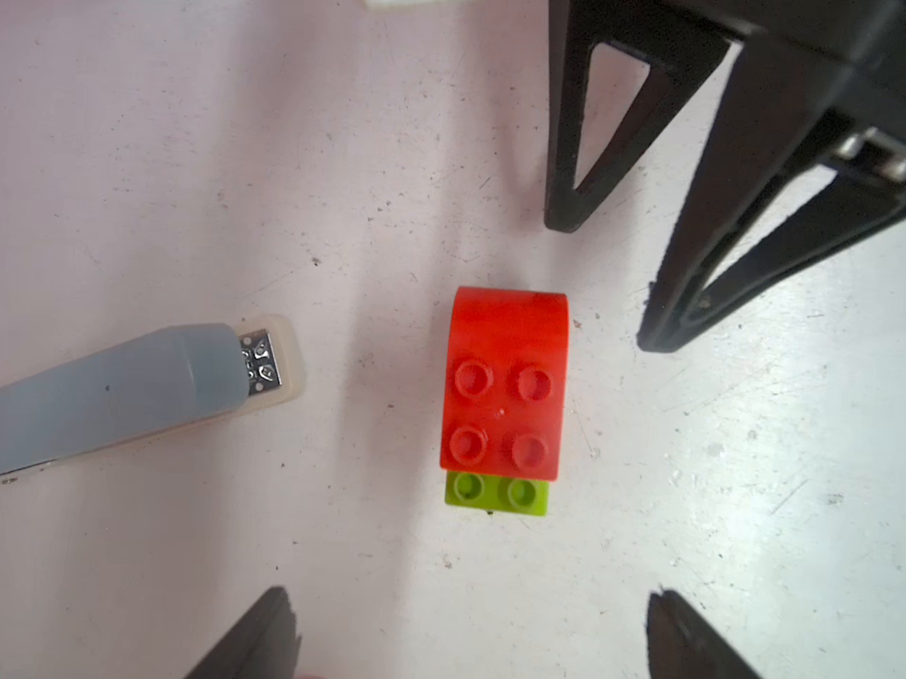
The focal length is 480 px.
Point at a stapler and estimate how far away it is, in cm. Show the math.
Position in the image: (129, 399)
Edges: (107, 348), (132, 439)
Apparent span = √((132 - 107)² + (439 - 348)²) = 94 px
Physical span ≈ 3.3 cm
Distance from the camera = focal length × physical span / apparent span = 480 × 3.3 / 94 = 16.9 cm
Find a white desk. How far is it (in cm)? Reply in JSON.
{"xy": [75, 148], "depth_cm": 25.0}
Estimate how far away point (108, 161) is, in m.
0.248
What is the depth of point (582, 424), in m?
0.216
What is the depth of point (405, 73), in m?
0.226
